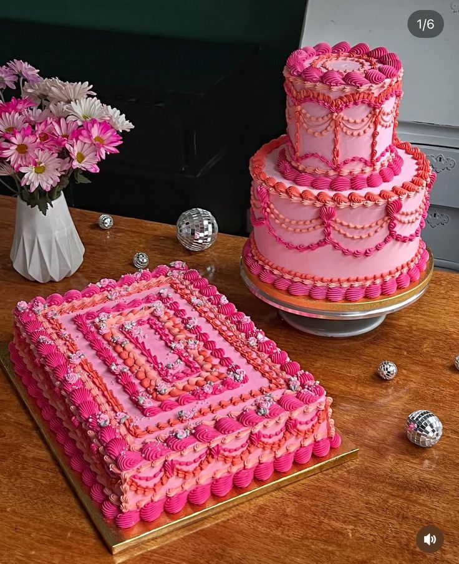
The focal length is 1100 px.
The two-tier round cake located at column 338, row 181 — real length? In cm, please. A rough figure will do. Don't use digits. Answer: thirty-one centimetres
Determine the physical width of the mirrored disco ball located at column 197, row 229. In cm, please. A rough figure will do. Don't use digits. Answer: six centimetres
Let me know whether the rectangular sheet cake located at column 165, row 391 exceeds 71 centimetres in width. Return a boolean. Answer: false
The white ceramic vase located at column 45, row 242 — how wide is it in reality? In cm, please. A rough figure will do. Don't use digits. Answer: ten centimetres
